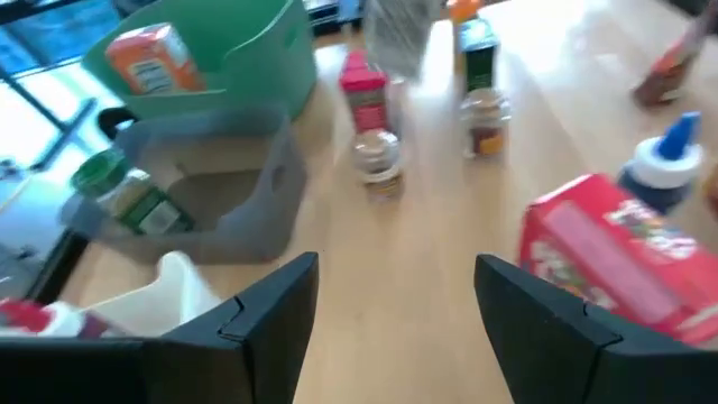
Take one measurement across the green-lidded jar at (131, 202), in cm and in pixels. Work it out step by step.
Actual size ≈ 4.2 cm
Edge pixels: (118, 220), (149, 180)
Size in the image = √((149 − 118)² + (220 − 180)²) = 51 px
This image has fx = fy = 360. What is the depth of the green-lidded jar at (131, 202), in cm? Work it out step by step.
Distance = focal length × actual size ÷ size in the image = 360 × 4.2 ÷ 51 = 29.6 cm
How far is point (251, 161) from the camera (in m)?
0.411
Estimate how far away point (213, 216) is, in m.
0.390
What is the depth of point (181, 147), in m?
0.410
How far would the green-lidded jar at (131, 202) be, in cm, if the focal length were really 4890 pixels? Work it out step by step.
Distance = focal length × actual size ÷ size in the image = 4890 × 4.2 ÷ 51 = 402.7 cm
